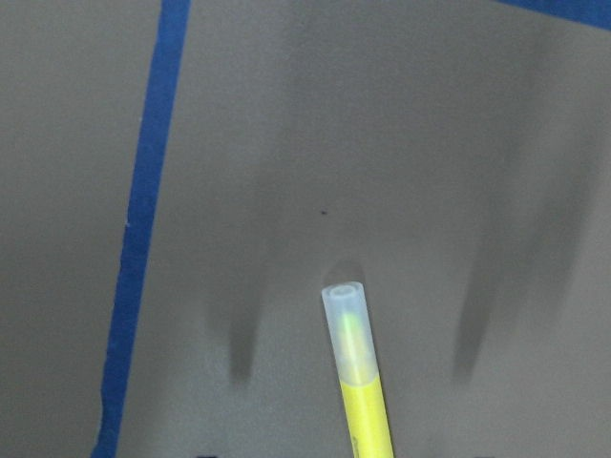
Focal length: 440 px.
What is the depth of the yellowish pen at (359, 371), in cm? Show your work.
Actual size ≈ 1.5 cm
Opposite edges: (339, 375), (377, 368)
Size in pixels = √((377 - 339)² + (375 - 368)²) = 39 px
Depth = focal length · actual size / size in pixels = 440 · 1.5 / 39 = 16.9 cm
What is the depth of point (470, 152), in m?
0.163
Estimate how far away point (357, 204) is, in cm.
16.6
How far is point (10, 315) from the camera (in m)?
0.171
